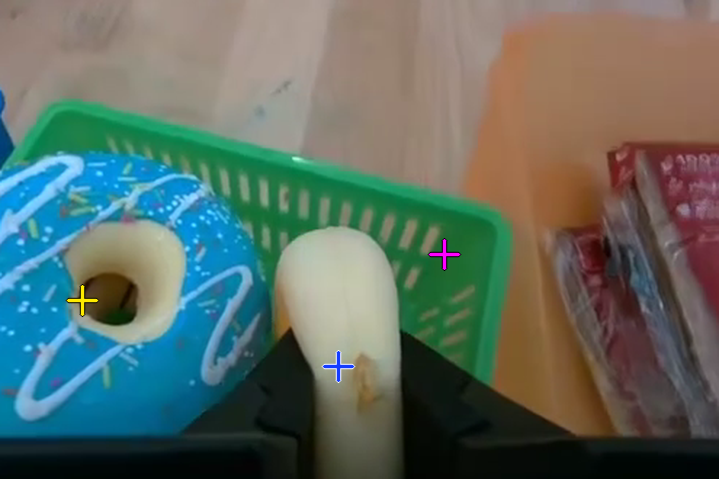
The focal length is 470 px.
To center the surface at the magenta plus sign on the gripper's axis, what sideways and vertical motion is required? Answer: 37 millimetres right and 4 millimetres up should do it.
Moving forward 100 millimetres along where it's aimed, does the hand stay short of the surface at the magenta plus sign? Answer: No
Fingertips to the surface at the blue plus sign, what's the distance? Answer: Estimated at 32 millimetres.
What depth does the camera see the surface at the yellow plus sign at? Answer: Somewhere near 111 millimetres.
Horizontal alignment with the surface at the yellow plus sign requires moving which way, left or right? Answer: It's left for the surface at the yellow plus sign.
